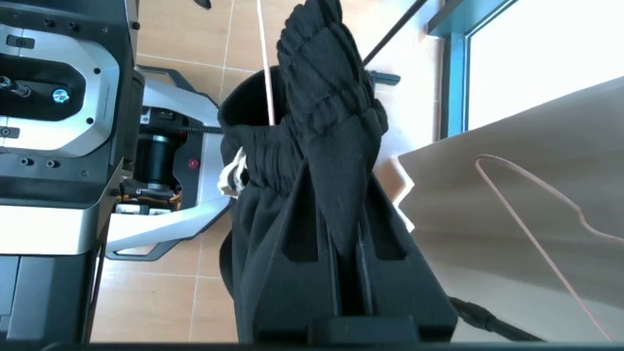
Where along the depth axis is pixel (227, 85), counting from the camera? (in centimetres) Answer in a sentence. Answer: From where the picture was taken, pixel (227, 85) is about 123.2 centimetres away.
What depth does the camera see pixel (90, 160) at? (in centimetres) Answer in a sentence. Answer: The camera sees pixel (90, 160) at a depth of 38.0 centimetres.
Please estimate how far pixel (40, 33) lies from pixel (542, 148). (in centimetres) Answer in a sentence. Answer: As the crow flies, pixel (40, 33) to pixel (542, 148) is 89.9 centimetres.
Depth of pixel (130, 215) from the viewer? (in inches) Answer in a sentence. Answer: Pixel (130, 215) has a depth from the camera of 36.7 inches.
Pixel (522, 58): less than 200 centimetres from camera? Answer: Yes.
